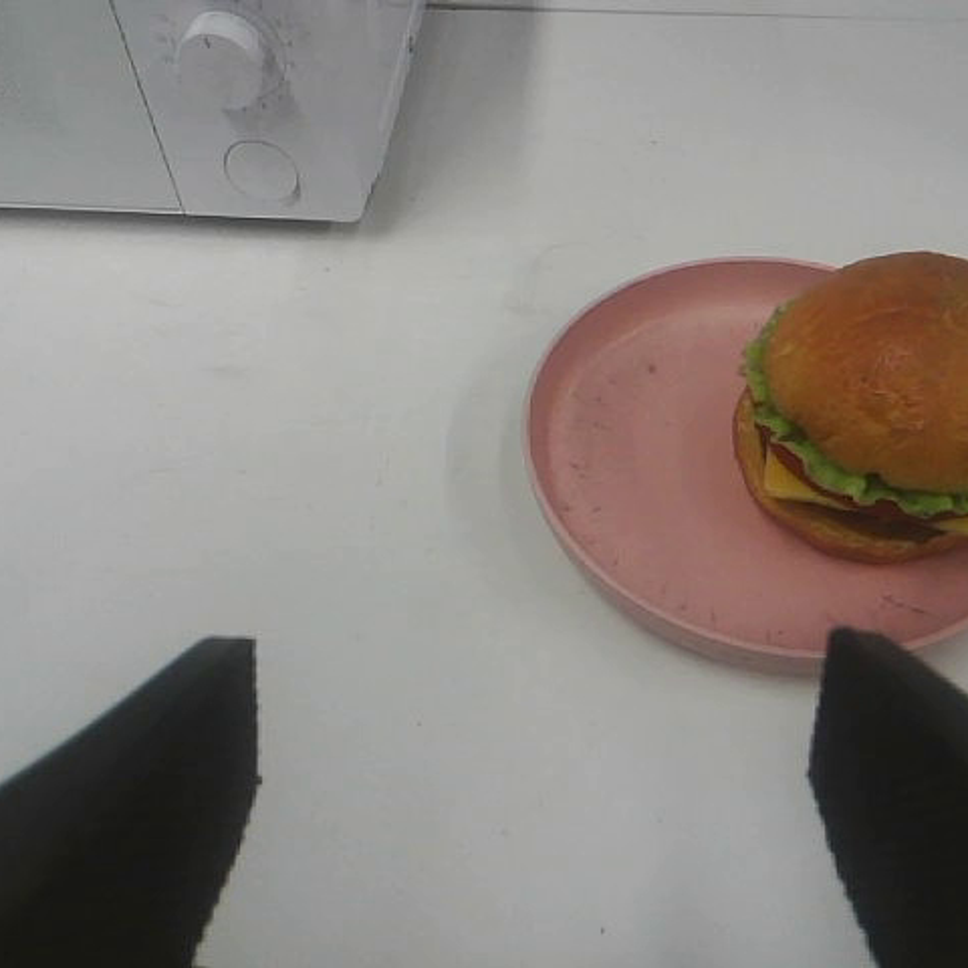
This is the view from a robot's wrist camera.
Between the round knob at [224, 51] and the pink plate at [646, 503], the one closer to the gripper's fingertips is the pink plate.
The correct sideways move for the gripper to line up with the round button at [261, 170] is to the left.
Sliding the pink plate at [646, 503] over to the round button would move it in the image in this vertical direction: up.
